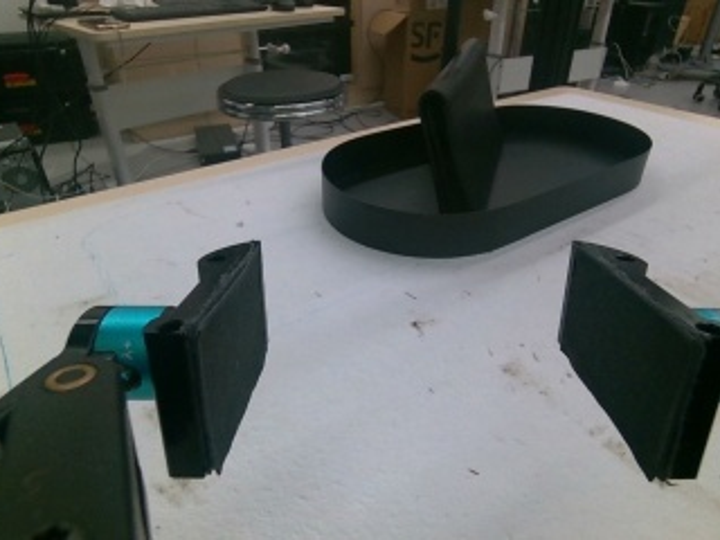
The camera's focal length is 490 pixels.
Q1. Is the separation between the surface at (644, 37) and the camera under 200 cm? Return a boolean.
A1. False

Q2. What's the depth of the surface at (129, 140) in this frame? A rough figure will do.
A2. 227 cm from the camera.

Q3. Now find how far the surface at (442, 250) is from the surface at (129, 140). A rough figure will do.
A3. Approximately 234 cm.

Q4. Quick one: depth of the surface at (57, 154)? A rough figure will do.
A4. Its depth is about 222 cm.

